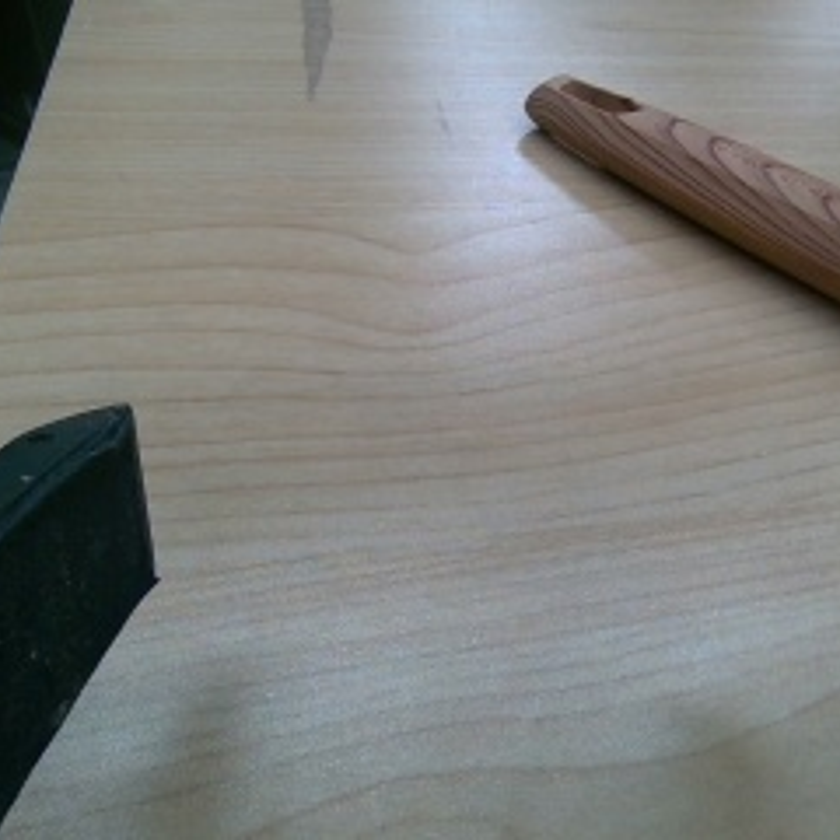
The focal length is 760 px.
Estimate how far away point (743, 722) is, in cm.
11.2
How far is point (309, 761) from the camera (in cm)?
10.6
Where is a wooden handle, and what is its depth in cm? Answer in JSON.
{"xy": [824, 236], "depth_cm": 15.8}
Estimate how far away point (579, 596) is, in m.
0.123
